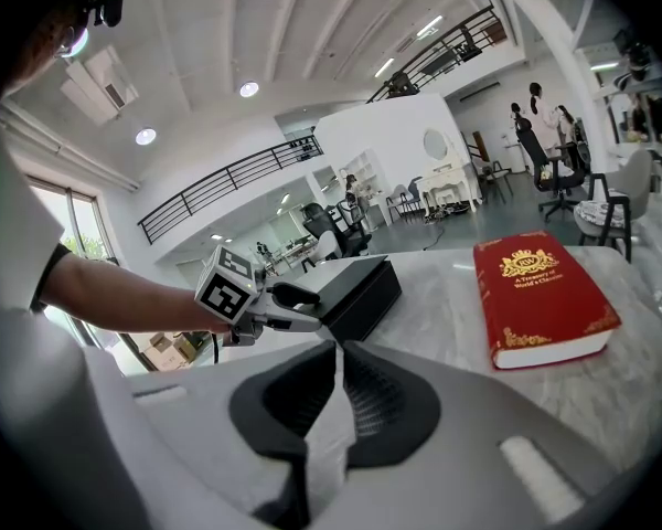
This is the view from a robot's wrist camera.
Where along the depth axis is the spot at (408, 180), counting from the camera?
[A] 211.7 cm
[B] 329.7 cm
B
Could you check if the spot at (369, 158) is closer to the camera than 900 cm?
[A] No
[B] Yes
B
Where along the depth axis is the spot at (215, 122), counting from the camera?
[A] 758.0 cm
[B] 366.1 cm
B
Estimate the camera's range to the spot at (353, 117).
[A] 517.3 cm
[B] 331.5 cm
B
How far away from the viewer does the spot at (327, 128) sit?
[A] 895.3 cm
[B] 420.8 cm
B
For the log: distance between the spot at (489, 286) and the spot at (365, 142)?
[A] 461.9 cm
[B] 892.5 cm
A
